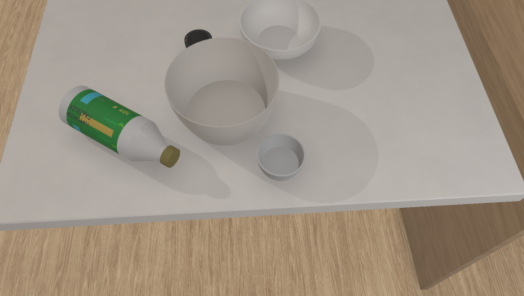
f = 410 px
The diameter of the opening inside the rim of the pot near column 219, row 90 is 0.165 m.
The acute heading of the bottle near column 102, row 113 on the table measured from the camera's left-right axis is 30 deg.
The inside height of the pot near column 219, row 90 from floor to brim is 0.080 m.
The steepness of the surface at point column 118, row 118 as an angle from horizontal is 3 deg.
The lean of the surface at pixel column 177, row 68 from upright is 7 deg.
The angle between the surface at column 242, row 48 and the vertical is 7 deg.
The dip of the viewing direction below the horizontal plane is 60 deg.
